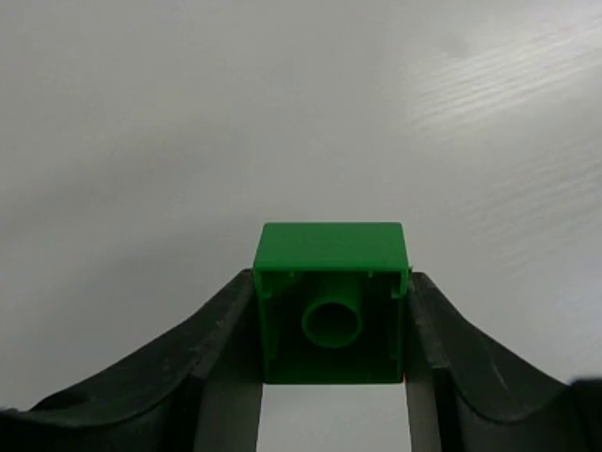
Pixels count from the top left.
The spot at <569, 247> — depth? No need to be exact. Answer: The camera is 28 cm from the spot at <569, 247>.
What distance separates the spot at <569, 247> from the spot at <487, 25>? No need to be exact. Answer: Somewhere around 11 cm.
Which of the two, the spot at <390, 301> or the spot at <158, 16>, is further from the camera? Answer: The spot at <158, 16>.
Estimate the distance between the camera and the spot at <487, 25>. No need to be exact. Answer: Its depth is about 27 cm.
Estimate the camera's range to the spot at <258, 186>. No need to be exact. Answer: Its depth is about 29 cm.
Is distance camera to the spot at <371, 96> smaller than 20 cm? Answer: no
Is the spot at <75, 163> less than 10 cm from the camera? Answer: no
